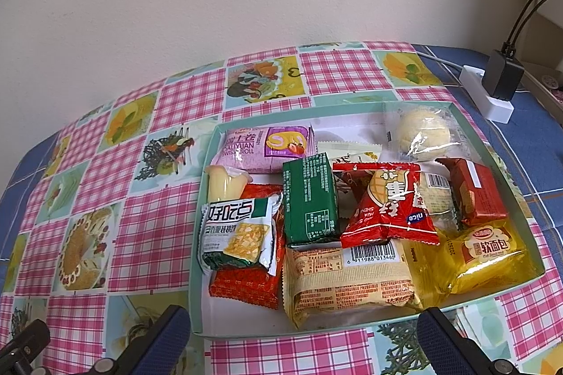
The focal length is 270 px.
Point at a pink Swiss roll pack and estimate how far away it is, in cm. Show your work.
Location: (260, 149)
Opposite edges: (216, 152), (316, 146)
Size in pixels = sqrt((316 - 216)**2 + (152 - 146)**2) = 100 px
Real size ~ 9.9 cm
Distance from the camera = focal length * real size / size in pixels = 270 * 9.9 / 100 = 26.7 cm
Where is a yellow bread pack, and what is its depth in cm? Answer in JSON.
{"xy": [487, 256], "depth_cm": 16.0}
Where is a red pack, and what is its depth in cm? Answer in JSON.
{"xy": [385, 208], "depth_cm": 17.4}
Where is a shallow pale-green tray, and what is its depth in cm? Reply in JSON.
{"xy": [203, 327], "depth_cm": 19.3}
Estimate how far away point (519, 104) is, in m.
0.317
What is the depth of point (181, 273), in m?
0.231
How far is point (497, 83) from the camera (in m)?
0.259
